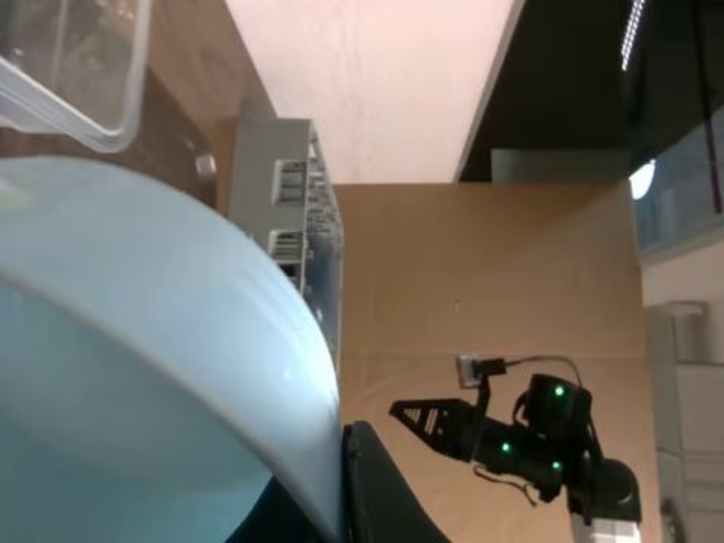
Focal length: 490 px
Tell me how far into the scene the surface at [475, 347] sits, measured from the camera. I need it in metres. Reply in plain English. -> Relative to the camera, the surface at [475, 347] sits at a depth of 1.102 m.
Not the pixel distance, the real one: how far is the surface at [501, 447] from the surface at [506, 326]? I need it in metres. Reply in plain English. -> The estimated distance from the surface at [506, 326] to the surface at [501, 447] is 0.554 m.
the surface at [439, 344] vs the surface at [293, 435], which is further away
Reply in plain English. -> As for the surface at [439, 344] and the surface at [293, 435], the farther away is the surface at [439, 344].
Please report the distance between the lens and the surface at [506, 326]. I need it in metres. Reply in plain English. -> As far as I can tell, the surface at [506, 326] is 1.107 m from the camera.
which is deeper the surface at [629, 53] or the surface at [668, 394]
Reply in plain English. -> Measured from the camera, the farther of the surface at [629, 53] and the surface at [668, 394] is the surface at [668, 394].
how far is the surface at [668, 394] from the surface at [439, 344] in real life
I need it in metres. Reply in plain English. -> The Euclidean distance from the surface at [439, 344] to the surface at [668, 394] measures 1.869 m.
